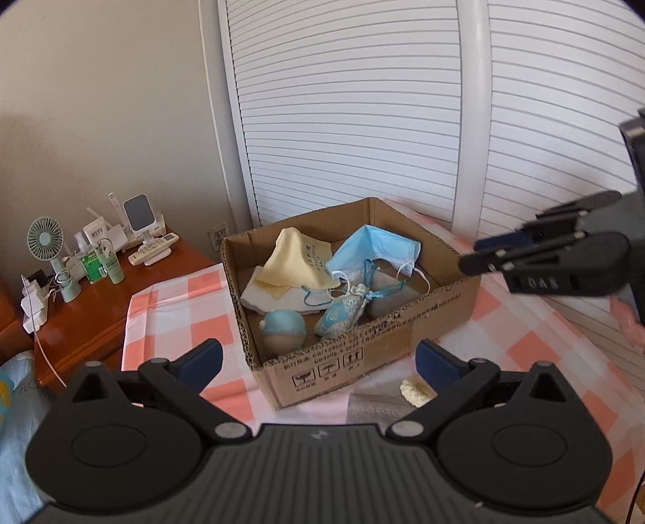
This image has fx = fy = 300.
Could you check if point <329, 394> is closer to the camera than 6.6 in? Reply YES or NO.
NO

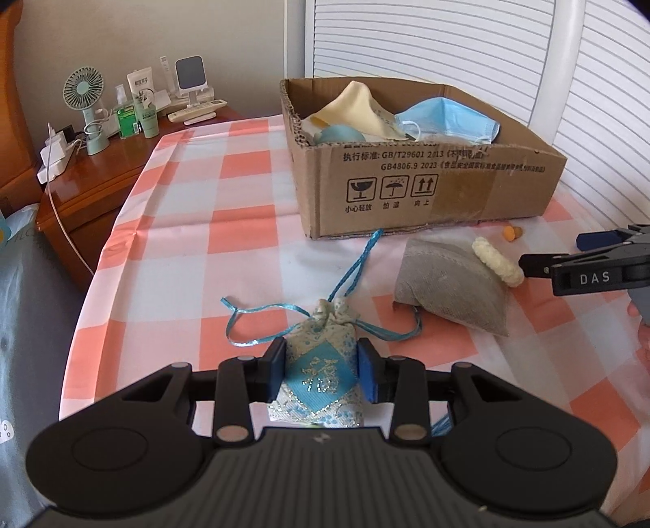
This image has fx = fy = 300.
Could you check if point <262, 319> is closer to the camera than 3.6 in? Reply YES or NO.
NO

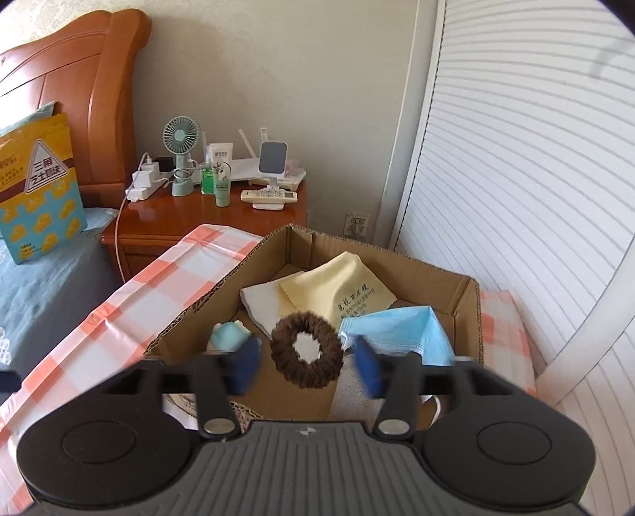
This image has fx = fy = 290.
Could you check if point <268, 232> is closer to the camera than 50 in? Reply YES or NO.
YES

